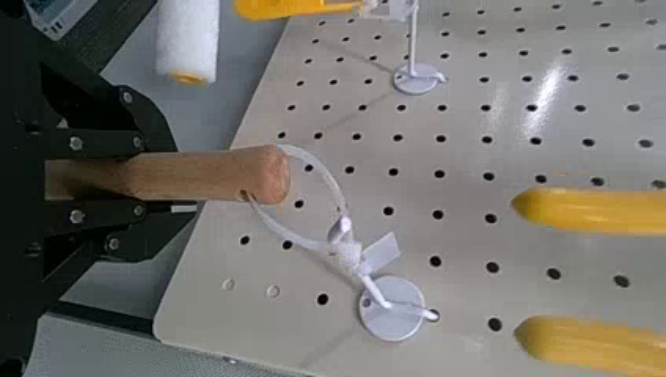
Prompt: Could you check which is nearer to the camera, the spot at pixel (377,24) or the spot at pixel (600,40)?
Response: spot at pixel (600,40)

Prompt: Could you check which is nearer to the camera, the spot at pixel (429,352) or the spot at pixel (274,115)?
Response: spot at pixel (429,352)

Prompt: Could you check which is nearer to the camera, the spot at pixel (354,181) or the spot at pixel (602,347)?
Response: spot at pixel (602,347)

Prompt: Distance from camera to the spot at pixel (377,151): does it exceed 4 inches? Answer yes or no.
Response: yes

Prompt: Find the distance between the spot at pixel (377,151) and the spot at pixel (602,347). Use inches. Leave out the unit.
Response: 6.6

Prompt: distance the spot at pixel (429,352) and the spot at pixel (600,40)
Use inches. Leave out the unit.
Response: 10.2

